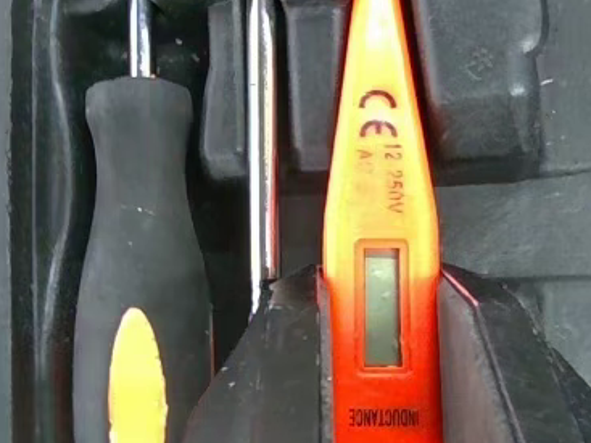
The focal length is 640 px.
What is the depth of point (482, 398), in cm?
6.9
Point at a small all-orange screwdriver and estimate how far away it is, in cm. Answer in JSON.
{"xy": [367, 74], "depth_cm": 9.6}
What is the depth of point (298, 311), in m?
0.084
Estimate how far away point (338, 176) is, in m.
0.094
